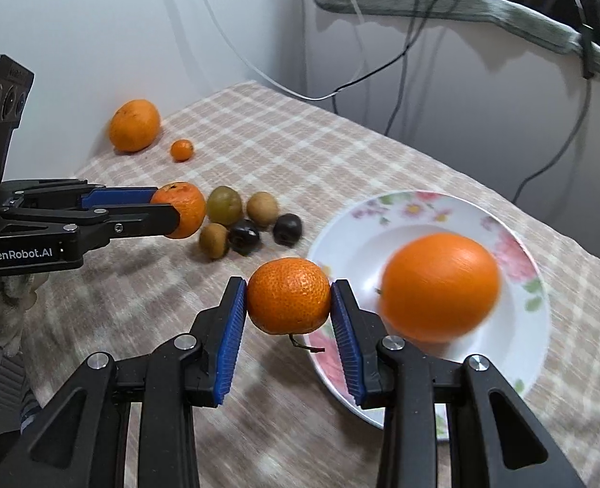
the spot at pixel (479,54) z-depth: 28.5 centimetres
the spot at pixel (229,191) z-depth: 23.9 centimetres
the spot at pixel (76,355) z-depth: 16.5 centimetres
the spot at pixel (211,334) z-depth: 8.5 centimetres
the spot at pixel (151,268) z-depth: 21.8 centimetres
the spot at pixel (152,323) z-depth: 18.9 centimetres
